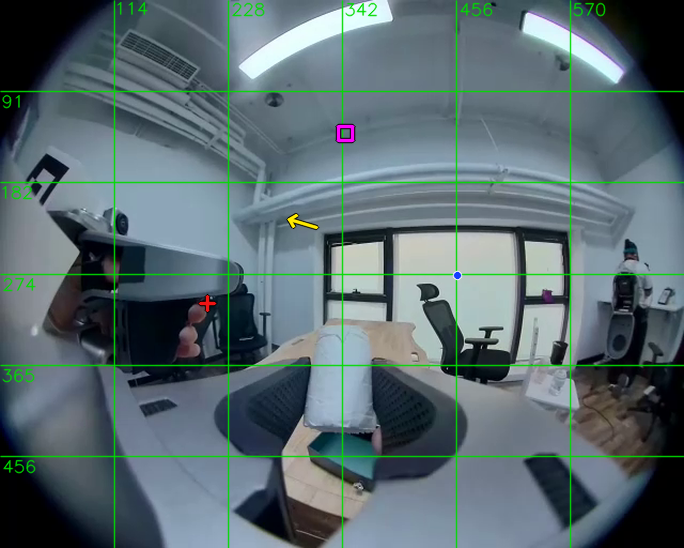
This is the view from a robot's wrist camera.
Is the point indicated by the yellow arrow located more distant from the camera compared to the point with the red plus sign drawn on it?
Yes.
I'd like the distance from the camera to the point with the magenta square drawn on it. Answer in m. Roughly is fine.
1.8 m.
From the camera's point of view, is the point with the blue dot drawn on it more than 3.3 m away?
No.
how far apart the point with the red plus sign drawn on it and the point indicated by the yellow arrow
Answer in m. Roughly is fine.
1.6 m.
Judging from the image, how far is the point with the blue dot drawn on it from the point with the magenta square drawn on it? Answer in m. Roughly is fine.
2.4 m.
